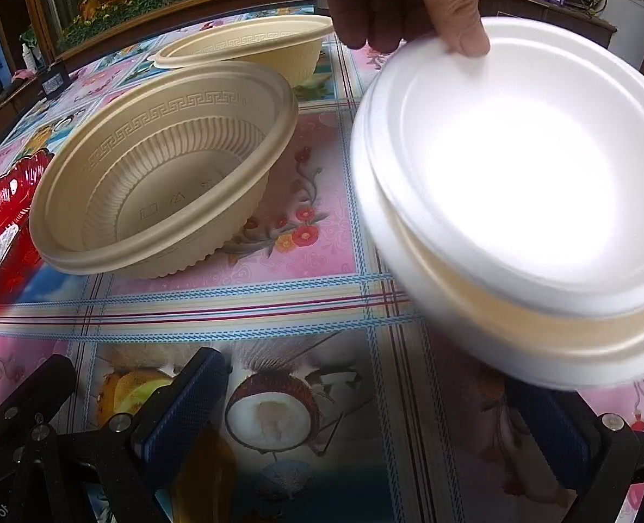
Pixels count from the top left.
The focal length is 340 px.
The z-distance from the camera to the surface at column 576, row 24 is 74.4 cm.
